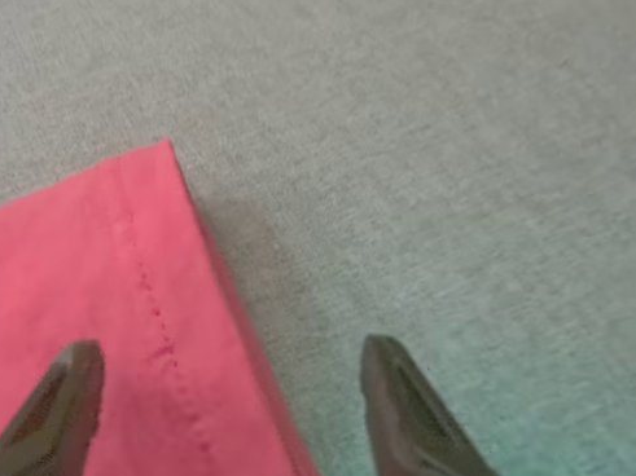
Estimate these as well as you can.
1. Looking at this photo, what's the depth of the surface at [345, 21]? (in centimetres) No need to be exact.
Roughly 19 cm
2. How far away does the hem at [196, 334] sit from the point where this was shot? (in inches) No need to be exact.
Roughly 4 in
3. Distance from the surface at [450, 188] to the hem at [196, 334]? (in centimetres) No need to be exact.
Roughly 7 cm
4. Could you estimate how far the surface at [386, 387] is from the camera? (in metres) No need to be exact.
Roughly 0.09 m
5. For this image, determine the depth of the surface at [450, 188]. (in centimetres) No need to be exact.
Roughly 15 cm
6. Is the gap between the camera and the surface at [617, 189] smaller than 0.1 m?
No
